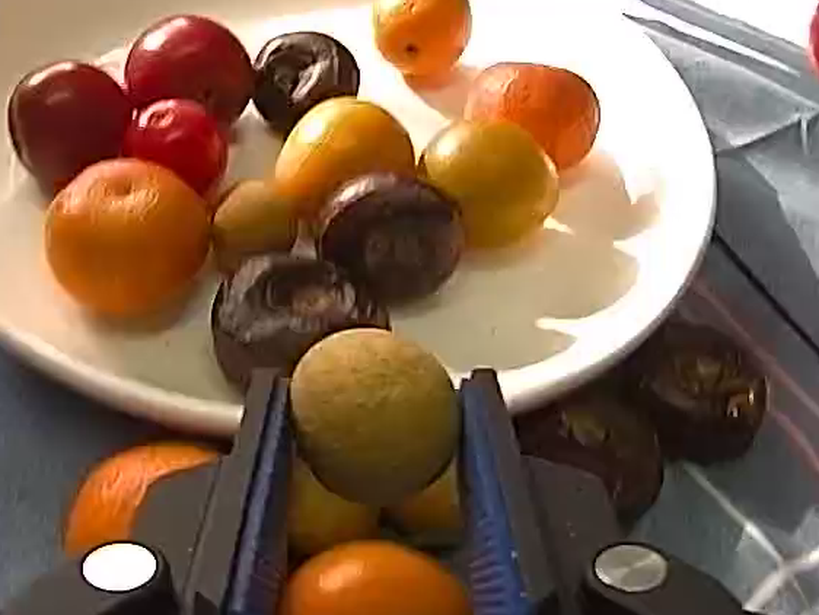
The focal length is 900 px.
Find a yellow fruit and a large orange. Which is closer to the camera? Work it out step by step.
Yellow fruit: at (497, 172), depth ≈ 24.9 cm
Large orange: at (126, 238), depth ≈ 21.5 cm
Compare the depths: 21.5 < 24.9
Closer: large orange
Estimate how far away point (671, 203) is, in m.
0.26
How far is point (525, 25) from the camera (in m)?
0.35
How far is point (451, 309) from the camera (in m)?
0.25
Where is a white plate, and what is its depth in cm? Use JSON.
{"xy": [545, 311], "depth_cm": 24.9}
